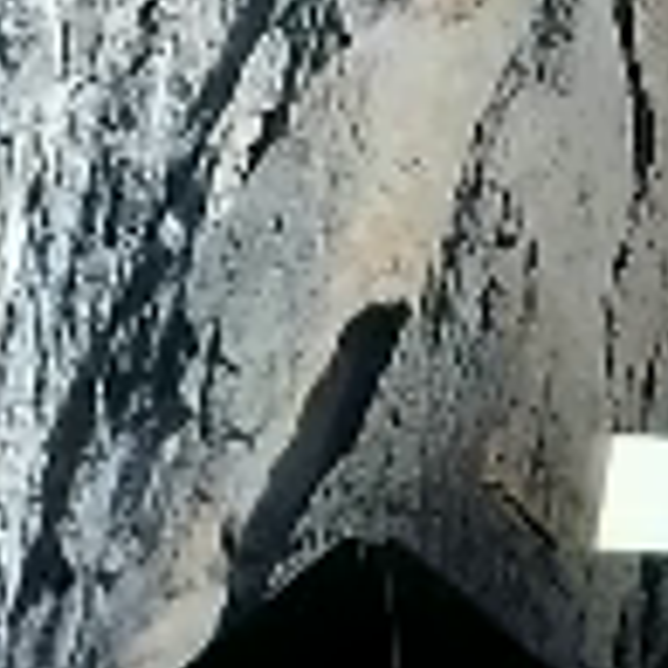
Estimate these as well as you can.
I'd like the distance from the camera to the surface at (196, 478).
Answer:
Roughly 53.4 cm.
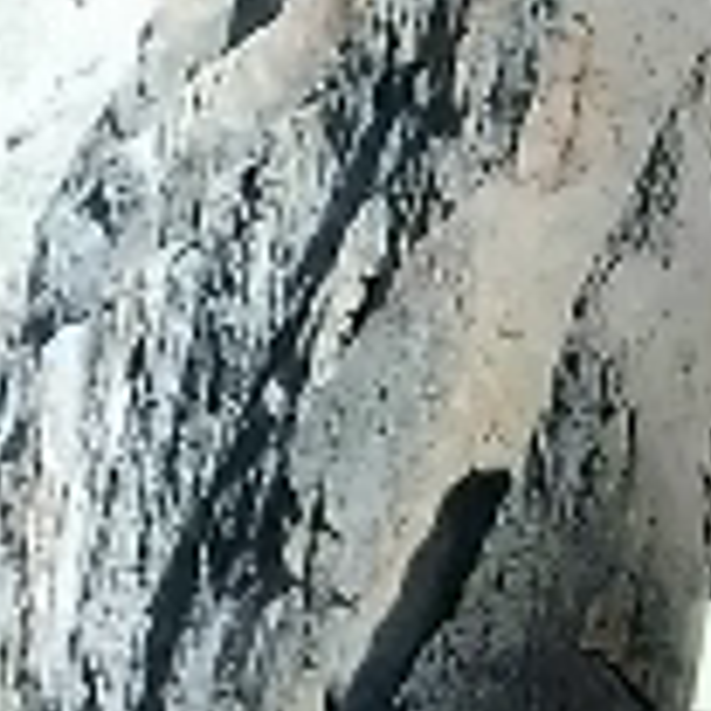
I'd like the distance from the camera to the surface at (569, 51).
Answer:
Roughly 55.0 cm.
